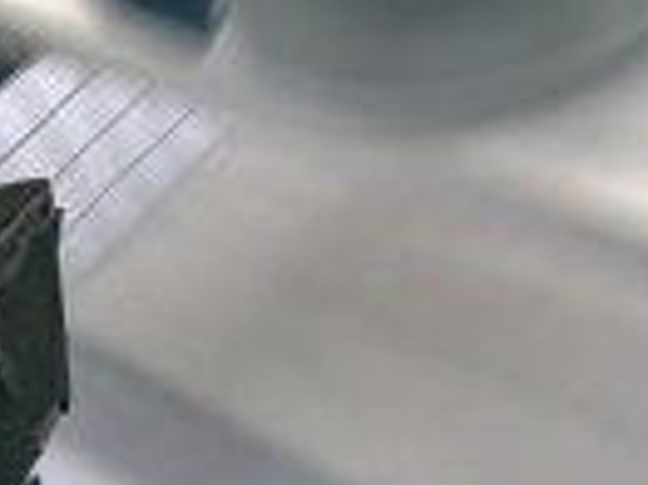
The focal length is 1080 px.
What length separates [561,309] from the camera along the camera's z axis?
40.6cm

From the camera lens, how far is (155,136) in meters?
0.552

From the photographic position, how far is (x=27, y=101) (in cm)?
60.9

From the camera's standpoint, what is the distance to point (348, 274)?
44.7 cm

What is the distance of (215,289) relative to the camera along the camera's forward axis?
1.514 ft

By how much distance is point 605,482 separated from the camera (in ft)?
1.166

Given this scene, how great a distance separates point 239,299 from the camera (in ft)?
1.486

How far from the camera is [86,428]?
0.445 m
